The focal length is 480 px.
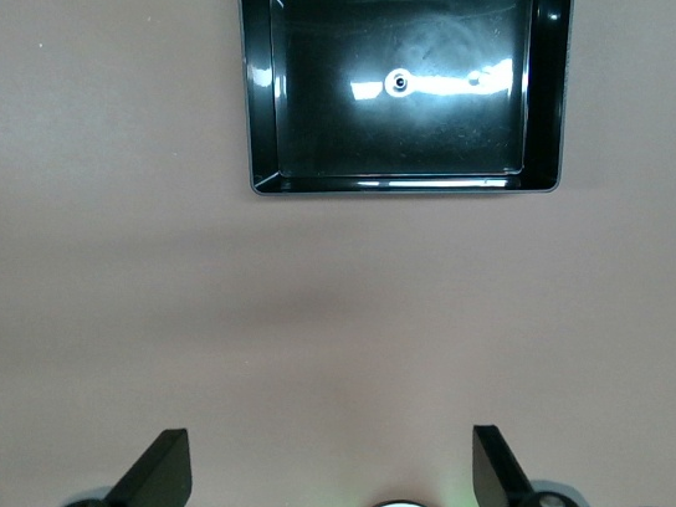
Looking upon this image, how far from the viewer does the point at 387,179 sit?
59.4 cm

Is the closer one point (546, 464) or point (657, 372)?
point (657, 372)

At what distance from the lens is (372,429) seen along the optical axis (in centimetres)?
68.4

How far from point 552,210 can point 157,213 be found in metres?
0.504

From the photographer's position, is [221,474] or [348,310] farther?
[221,474]

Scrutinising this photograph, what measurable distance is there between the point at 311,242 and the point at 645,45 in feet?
1.500

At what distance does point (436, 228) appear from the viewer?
606 mm

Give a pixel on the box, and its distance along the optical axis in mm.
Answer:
(547, 85), 515 mm

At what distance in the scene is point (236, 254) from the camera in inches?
25.21

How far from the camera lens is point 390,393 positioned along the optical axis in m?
0.667

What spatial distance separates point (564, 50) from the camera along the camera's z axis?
47.5 cm

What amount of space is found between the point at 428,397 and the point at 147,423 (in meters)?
0.413

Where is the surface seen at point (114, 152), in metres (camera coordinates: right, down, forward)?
(-0.281, -0.128, 0.623)

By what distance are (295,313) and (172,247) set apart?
0.184m

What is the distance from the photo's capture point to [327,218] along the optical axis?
24.31 inches

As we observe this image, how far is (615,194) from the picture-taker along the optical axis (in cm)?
57.3

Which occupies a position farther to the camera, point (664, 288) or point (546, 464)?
point (546, 464)

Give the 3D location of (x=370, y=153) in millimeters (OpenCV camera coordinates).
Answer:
(41, -123, 593)
